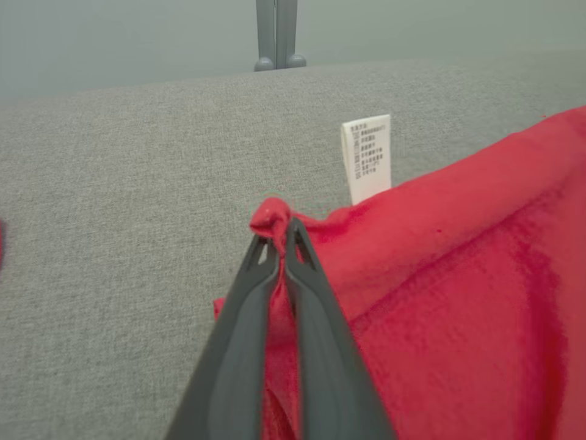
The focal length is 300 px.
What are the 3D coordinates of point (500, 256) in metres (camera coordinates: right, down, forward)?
(0.101, 0.018, 0.151)

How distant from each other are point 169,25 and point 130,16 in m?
0.061

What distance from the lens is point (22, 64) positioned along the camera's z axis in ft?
1.456

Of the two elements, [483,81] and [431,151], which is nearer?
[431,151]

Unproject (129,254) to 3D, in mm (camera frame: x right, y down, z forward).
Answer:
(-83, 18, 147)

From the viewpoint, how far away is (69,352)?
0.391ft

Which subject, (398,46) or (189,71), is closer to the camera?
(189,71)

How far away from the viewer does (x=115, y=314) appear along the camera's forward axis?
0.129 metres

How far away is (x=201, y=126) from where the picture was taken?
0.215 m

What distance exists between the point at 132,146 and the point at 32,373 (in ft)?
0.472

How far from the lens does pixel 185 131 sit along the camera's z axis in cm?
21.0

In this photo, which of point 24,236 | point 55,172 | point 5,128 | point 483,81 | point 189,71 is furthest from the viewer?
point 189,71

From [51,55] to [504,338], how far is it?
672mm

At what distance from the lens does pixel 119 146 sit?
7.83 inches

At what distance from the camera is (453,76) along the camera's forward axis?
283 mm

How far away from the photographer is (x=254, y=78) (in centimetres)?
27.0

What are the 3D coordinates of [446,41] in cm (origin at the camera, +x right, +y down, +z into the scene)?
(33.3, -38.7, 64.7)

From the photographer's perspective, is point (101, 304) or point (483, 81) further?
point (483, 81)

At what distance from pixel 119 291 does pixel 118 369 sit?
0.114ft

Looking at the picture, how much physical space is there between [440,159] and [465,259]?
0.251 feet

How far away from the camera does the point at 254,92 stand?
250mm

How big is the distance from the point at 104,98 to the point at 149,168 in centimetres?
12.0

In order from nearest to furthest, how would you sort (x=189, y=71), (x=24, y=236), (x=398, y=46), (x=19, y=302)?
(x=19, y=302), (x=24, y=236), (x=189, y=71), (x=398, y=46)
